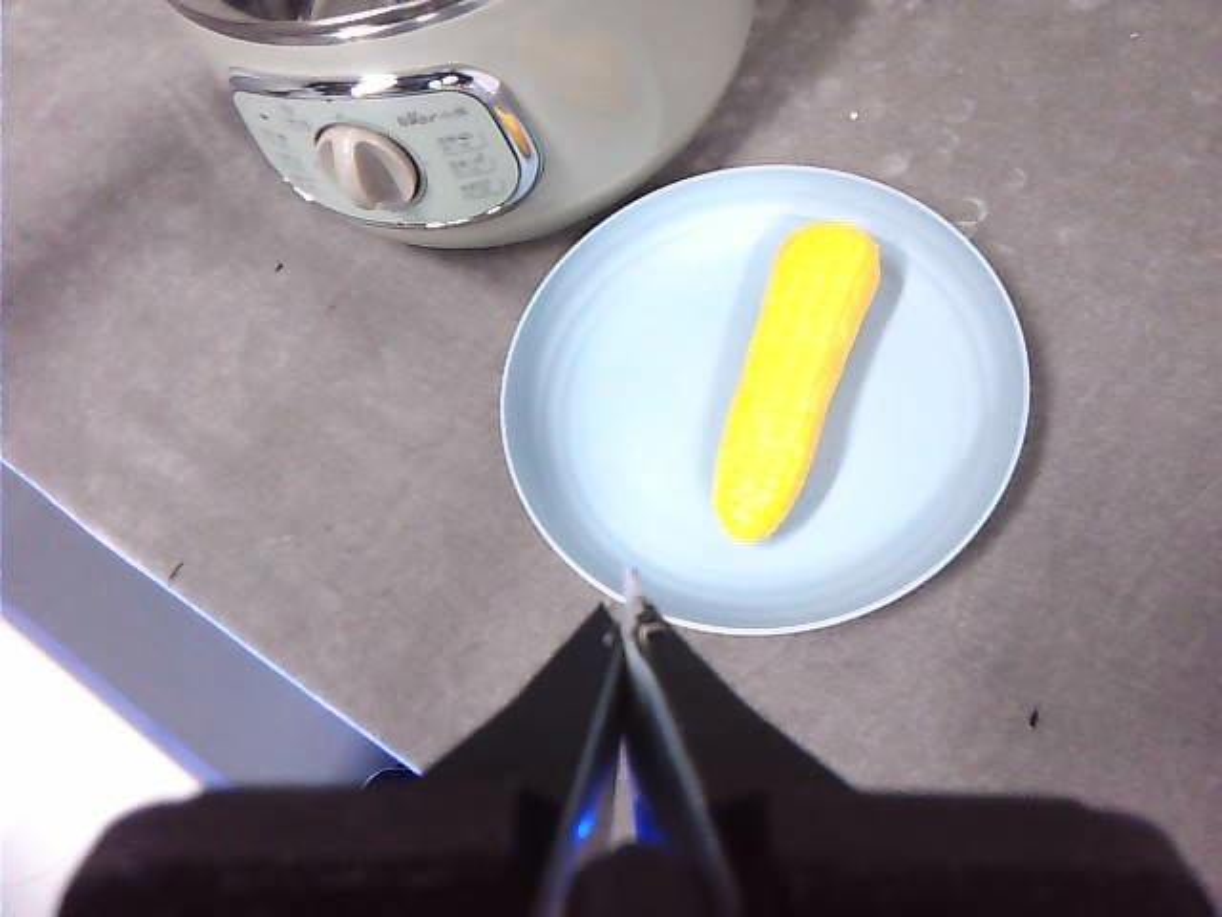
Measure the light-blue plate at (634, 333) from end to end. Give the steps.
Real size ≈ 19.8 cm
Opposite edges: (503, 400), (1028, 400)
Size in the image = 1028 − 503 = 525 px
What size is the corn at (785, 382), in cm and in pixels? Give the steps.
Real size ≈ 13.0 cm
Opposite edges: (729, 534), (844, 224)
Size in the image = √((844 − 729)² + (534 − 224)²) = 331 px
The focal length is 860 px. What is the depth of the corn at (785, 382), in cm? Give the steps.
Distance from the camera = focal length × real size ÷ size in the image = 860 × 13.0 ÷ 331 = 33.8 cm
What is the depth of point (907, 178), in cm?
37.8
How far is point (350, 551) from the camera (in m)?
0.364
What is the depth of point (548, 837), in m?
0.069
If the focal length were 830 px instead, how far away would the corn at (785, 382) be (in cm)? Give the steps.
Distance from the camera = focal length × real size ÷ size in the image = 830 × 13.0 ÷ 331 = 32.6 cm
